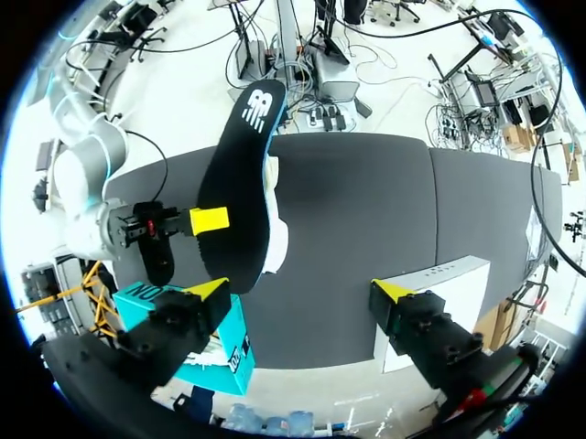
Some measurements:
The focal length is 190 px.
What depth would a depth sensor at the camera report for the spot at pixel 243,184? Reply in plain English.
Looking through the camera, the spot at pixel 243,184 is about 19.1 centimeters away.

The spot at pixel 373,353 — depth? Reply in plain English.
The scene depth at the spot at pixel 373,353 is 47.2 centimeters.

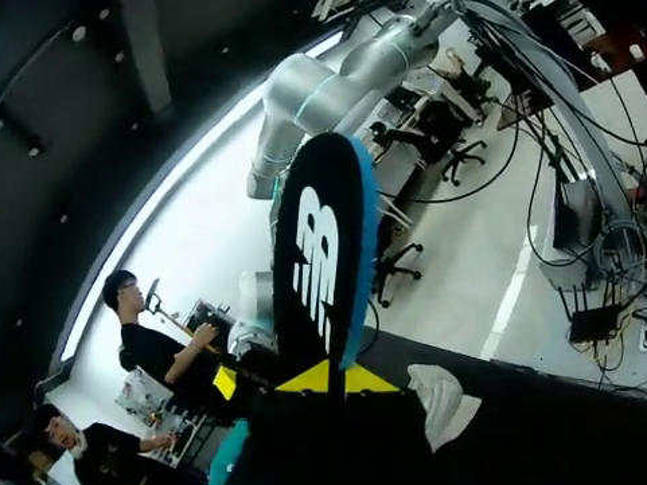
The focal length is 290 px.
What depth would a depth sensor at the camera report for the spot at pixel 371,382? Reply in plain English.
Looking through the camera, the spot at pixel 371,382 is about 9.0 centimeters away.

The spot at pixel 176,62 — depth? Reply in plain English.
The scene depth at the spot at pixel 176,62 is 279.3 centimeters.

